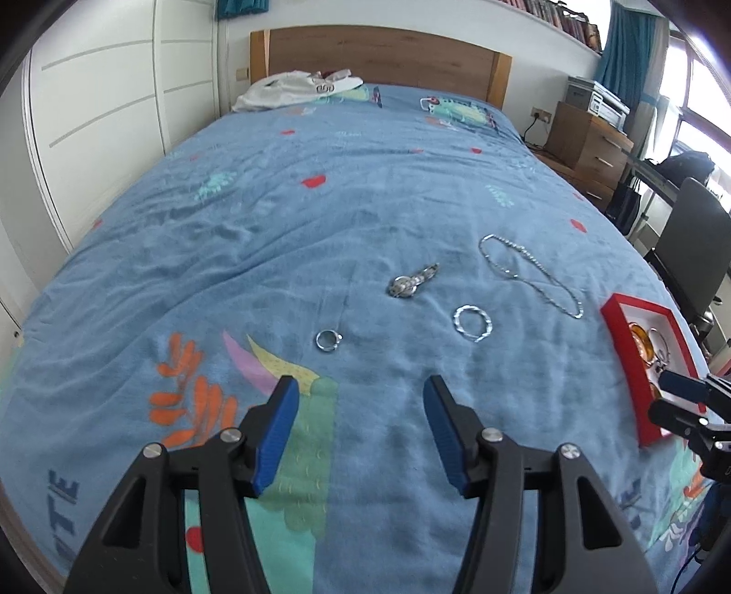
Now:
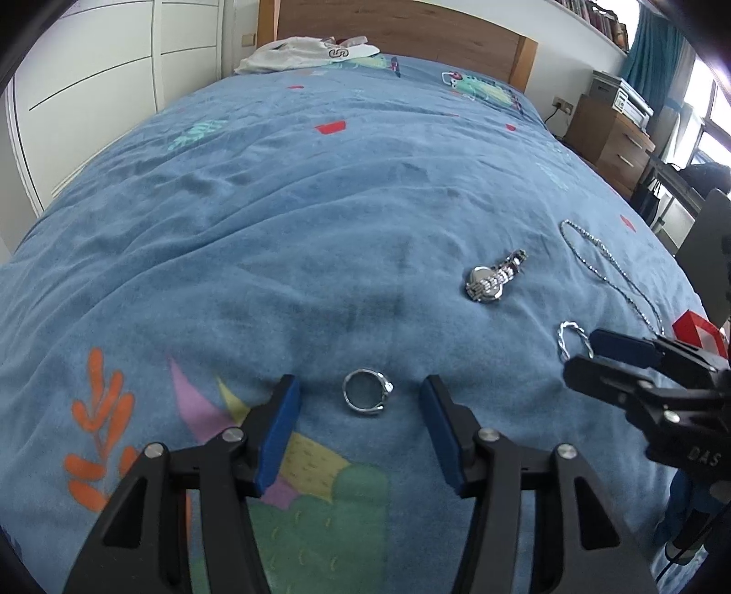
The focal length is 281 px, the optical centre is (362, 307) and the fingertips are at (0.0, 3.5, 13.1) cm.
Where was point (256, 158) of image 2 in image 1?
[264, 212]
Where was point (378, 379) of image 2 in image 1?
[334, 334]
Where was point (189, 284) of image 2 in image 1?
[234, 295]
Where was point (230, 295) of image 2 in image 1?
[258, 298]
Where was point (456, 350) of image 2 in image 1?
[378, 321]
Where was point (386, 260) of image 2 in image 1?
[341, 277]
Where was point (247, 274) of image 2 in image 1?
[266, 288]
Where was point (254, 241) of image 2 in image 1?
[269, 270]
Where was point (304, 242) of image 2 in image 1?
[296, 269]
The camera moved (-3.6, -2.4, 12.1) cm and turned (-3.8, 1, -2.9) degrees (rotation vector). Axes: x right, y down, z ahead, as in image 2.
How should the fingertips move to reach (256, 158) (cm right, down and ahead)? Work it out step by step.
In image 1: (264, 212)
Lens distortion: too large to triangulate
Estimated depth ≈ 21.3 cm
Right of the camera ≈ -9.4 cm
Down from the camera ≈ -13.3 cm
From the fingertips = (right, down, depth) - fingertips = (-9.4, -13.3, 21.3) - (0.0, 3.5, 13.1) = (-9.4, -16.8, 8.2) cm
Between the fingers? no
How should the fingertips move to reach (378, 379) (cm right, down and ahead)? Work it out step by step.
In image 1: (334, 334)
Lens distortion: small
With the camera's turn undone = (334, 334) rotated by (3.8, -1, 2.9) degrees = (328, 314)
Parallax in y = 314 - 379 = -65 px
Pixels from centre = 314 - 307 = 7 px
Depth = (focal length × move down - pixels from centre × move ahead) / parallax = (281 × (-2.4) - 7 × 12.1) / (-65) = (-674.4 - 84.7) / (-65) = -759.1 / (-65) = 11.7 cm
Right of the camera = (x - centre x) × depth / focal length = (378 - 362) × 11.7 / 281 = 0.7 cm
Down from the camera = (y - centre y) × depth / focal length = (379 - 307) × 11.7 / 281 = 3.0 cm
From the fingertips = (right, down, depth) - fingertips = (0.7, 3.0, 11.7) - (0.0, 3.5, 13.1) = (0.7, -0.5, -1.4) cm
Between the fingers? yes
